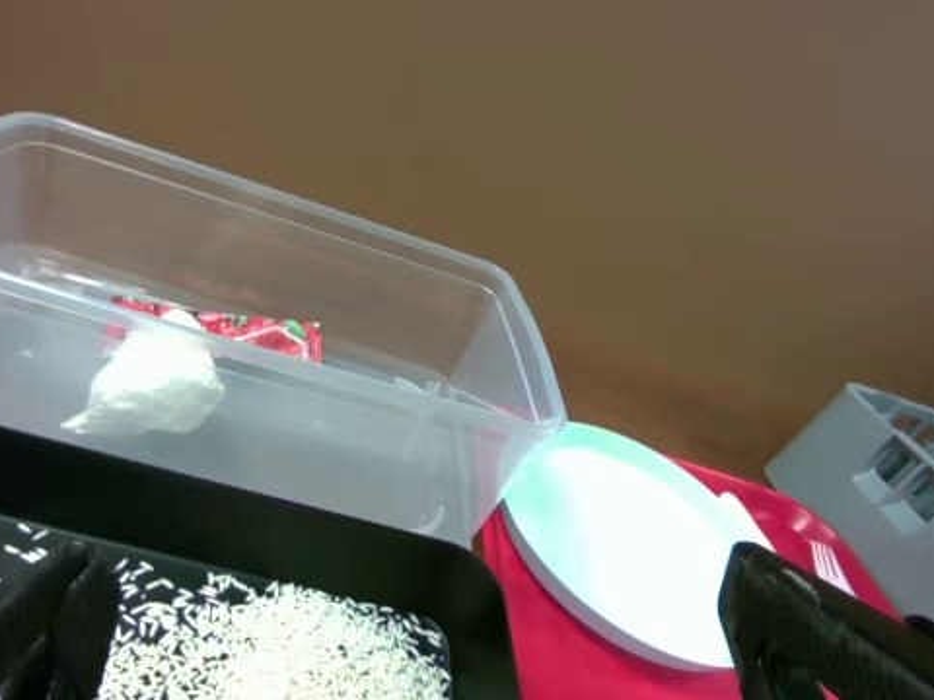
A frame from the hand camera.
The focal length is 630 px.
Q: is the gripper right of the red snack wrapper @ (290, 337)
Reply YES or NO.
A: YES
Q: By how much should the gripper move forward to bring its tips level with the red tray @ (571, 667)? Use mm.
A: About 133 mm, forward only.
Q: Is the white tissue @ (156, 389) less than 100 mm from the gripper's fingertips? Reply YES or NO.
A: NO
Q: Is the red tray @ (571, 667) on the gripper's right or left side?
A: I'd say right.
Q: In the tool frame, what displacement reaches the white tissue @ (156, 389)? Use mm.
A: Move the gripper 107 mm left, 55 mm down and 153 mm forward.
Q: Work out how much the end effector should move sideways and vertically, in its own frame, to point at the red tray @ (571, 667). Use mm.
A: The sideways and vertical offset from the gripper's axis to the red tray @ (571, 667) is 73 mm right and 196 mm down.
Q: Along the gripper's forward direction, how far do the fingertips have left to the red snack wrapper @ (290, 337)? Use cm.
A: The red snack wrapper @ (290, 337): 31.2 cm.
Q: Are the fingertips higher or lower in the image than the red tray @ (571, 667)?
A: The fingertips are higher in the image.
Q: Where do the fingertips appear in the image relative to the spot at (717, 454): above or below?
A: In the image, the fingertips are below the spot at (717, 454).
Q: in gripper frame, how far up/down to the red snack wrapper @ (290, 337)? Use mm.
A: You'd move 105 mm down.
